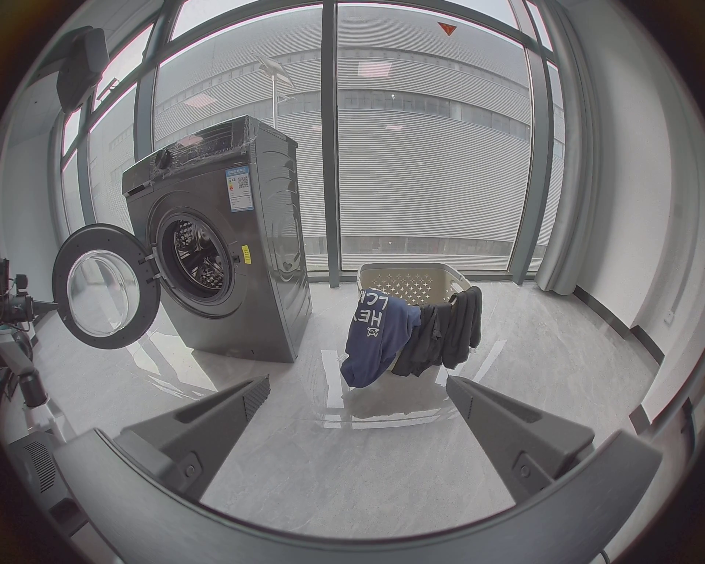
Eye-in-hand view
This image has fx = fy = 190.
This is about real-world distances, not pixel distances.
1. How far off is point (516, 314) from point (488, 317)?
22.9 centimetres
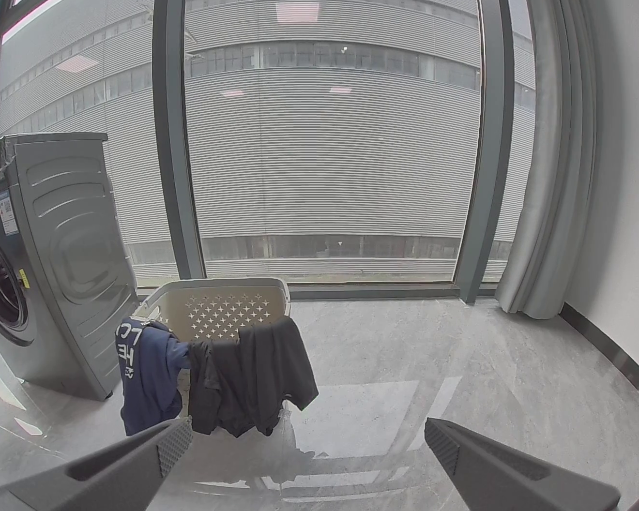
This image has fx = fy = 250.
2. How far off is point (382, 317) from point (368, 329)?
13.5 centimetres
